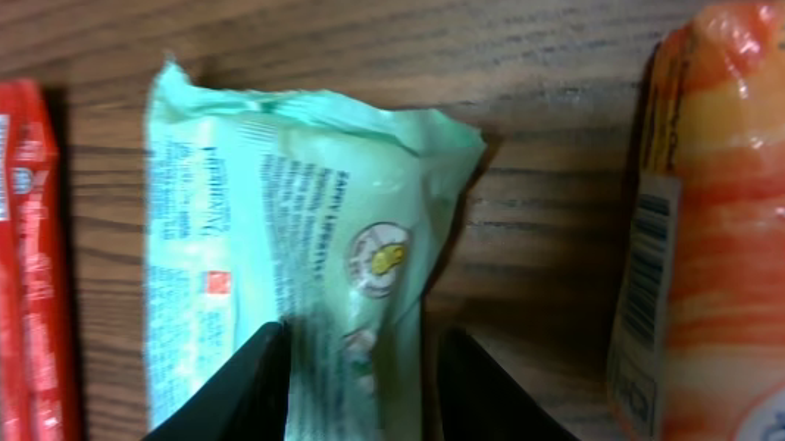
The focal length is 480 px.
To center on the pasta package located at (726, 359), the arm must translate right.
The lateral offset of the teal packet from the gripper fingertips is 1.2cm to the left.
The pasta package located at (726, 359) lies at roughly 7.0cm from the camera.
